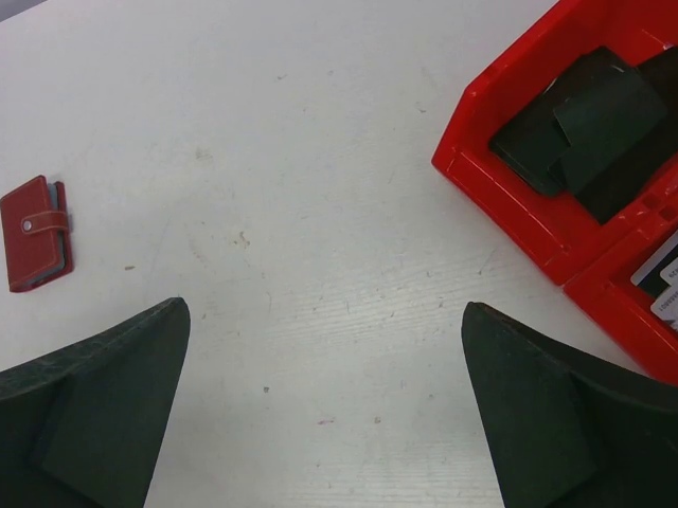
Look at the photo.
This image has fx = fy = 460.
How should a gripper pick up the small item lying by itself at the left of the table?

Gently, by its opposite edges

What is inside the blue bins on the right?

The bins on the right are red, not blue, and they hold dark flat items and some pale labels.

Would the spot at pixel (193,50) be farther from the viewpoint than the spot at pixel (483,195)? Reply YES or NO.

YES

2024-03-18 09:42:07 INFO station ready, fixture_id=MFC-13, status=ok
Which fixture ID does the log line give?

The log line gives the fixture ID as MFC-13.

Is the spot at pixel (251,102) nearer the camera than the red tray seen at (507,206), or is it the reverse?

The red tray seen at (507,206)

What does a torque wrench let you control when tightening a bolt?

How much turning force is applied

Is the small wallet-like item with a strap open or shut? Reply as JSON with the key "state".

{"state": "shut"}

